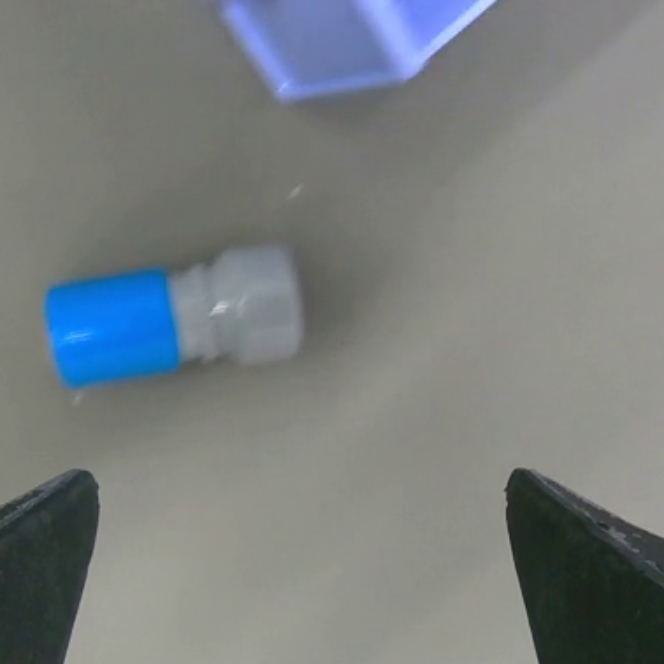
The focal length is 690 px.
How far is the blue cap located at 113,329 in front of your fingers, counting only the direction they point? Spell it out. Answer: Forty-five millimetres.
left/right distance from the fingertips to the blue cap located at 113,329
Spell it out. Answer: Left: forty-eight millimetres.
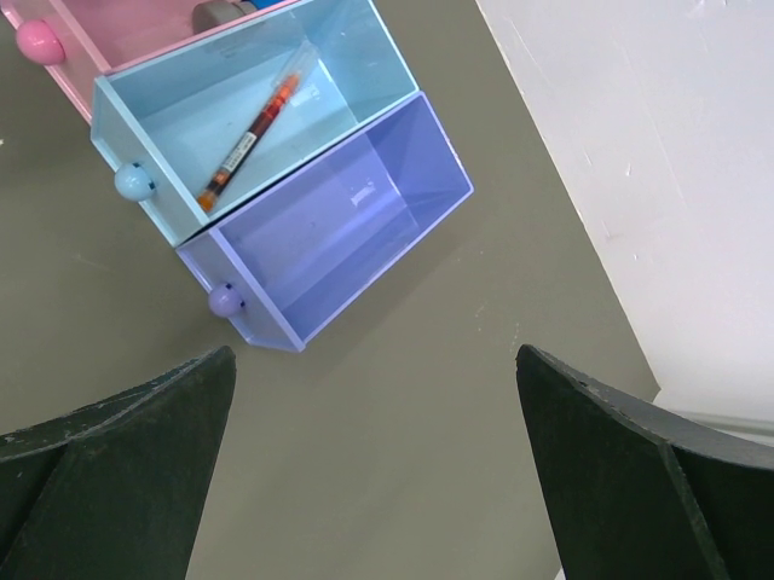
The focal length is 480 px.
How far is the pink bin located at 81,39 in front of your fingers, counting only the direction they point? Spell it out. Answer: One hundred thirty-one millimetres.
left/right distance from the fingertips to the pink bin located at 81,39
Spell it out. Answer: Left: one hundred twenty-six millimetres.
